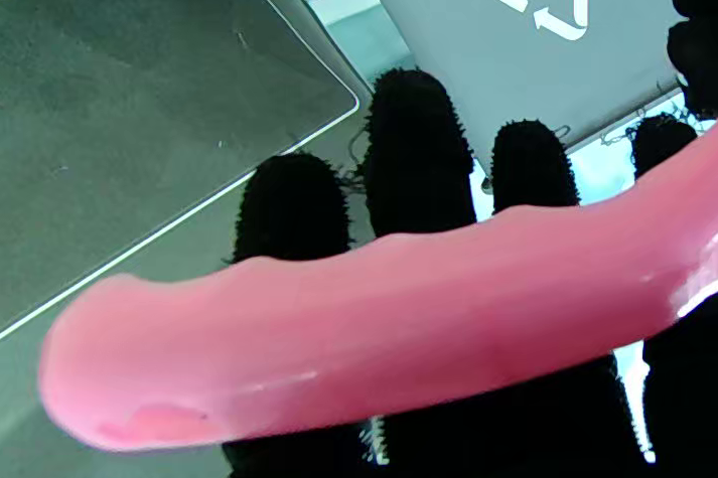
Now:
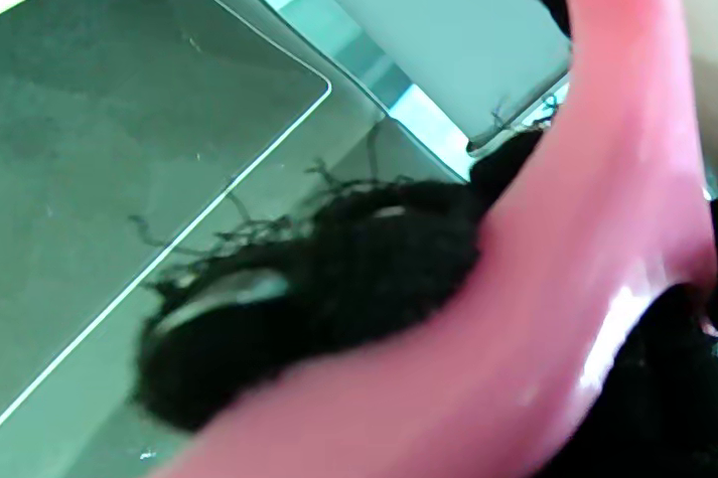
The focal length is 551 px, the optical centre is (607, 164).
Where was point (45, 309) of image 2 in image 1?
[33, 261]
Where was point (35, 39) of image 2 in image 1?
[98, 4]
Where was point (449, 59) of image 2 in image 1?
[488, 98]
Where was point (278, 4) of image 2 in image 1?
[326, 20]
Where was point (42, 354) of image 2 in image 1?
[17, 306]
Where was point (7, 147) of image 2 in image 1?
[43, 97]
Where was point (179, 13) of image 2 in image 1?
[235, 9]
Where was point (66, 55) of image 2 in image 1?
[122, 24]
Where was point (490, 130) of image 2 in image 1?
hidden
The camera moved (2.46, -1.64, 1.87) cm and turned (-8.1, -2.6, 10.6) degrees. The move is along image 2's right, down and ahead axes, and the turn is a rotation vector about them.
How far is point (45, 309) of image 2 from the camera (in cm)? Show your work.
In image 1: (33, 261)
Lens distortion: too large to triangulate
Depth by eye ≈ 32.1 cm
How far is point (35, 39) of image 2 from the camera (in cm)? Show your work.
In image 1: (98, 4)
Lens distortion: too large to triangulate
Depth by eye ≈ 36.1 cm
